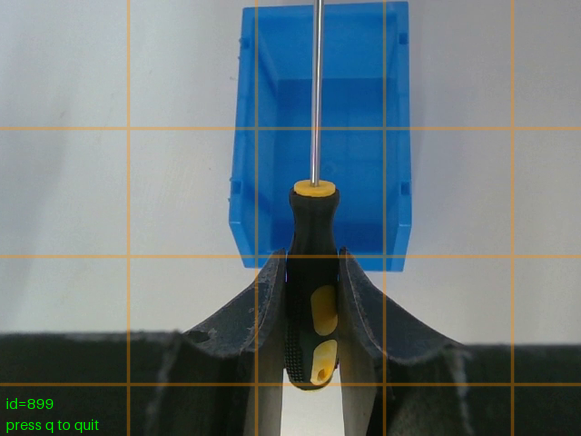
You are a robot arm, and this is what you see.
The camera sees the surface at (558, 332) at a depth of 37.7 cm.
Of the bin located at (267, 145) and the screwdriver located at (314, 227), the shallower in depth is the screwdriver.
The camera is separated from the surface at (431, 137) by 42.9 cm.
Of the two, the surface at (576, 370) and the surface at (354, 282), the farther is the surface at (354, 282).
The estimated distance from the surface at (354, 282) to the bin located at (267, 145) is 33.1 cm.
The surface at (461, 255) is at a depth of 40.4 cm.
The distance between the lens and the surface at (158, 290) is 45.0 cm.
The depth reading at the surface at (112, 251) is 46.6 cm.
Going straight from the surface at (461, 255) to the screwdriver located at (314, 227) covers 32.9 cm.
